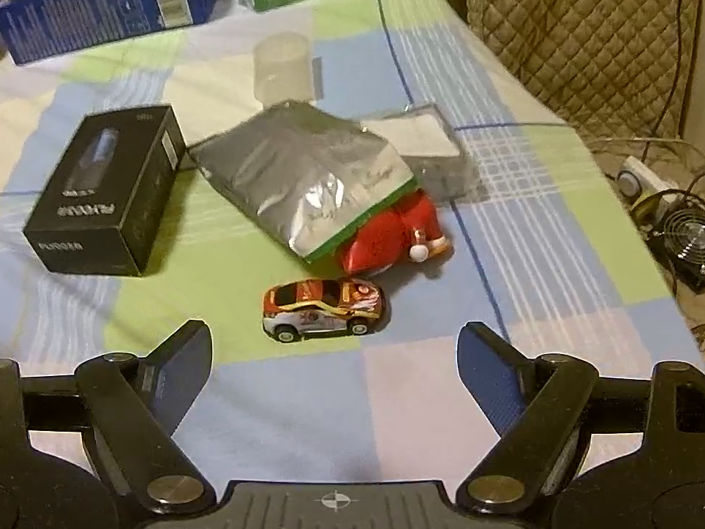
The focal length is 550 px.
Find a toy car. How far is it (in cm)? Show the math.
Location: (309, 307)
Endpoints: (262, 314), (384, 302)
Size in the image = sqrt((384 - 262)^2 + (314 - 302)^2) = 123 px
Physical size: about 6.4 cm
Depth = focal length * physical size / size in the image = 550 * 6.4 / 123 = 28.6 cm
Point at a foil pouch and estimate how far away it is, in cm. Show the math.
Location: (309, 175)
Endpoints: (245, 213), (359, 125)
Size in the image = sqrt((359 - 245)^2 + (213 - 125)^2) = 144 px
Physical size: about 8.5 cm
Depth = focal length * physical size / size in the image = 550 * 8.5 / 144 = 32.5 cm
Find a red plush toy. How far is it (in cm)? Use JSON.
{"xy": [407, 227], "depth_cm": 30.0}
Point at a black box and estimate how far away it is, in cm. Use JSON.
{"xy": [94, 218], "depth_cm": 31.9}
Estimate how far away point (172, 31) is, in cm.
60.6
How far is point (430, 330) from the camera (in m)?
0.279
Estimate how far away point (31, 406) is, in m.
0.079
